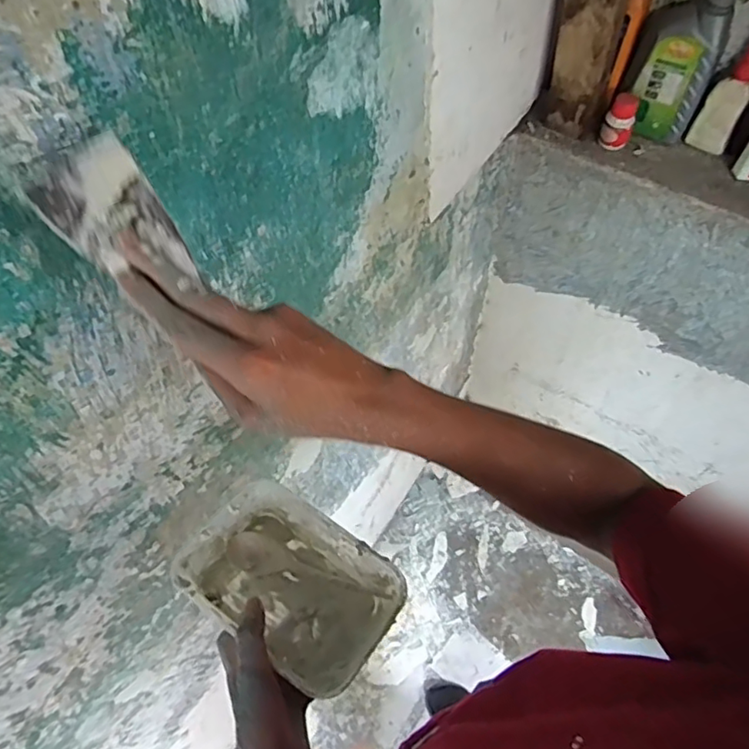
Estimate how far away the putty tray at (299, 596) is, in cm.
49.1
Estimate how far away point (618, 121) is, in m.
0.82
